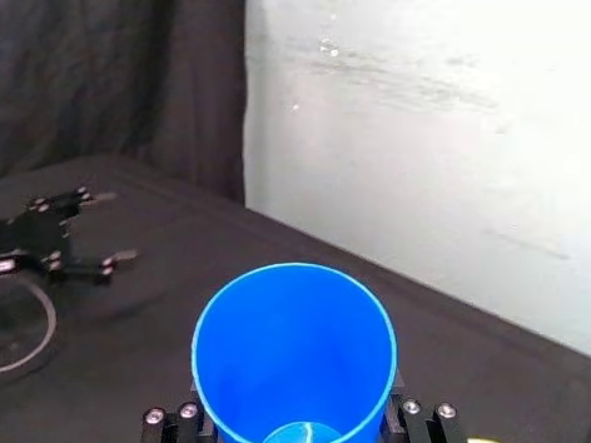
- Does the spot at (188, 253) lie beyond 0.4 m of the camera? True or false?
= true
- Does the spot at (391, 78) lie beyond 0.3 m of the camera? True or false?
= true
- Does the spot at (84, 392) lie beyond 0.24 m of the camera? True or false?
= true
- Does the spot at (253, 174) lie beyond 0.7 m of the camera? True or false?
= true
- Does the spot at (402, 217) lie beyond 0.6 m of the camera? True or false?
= true
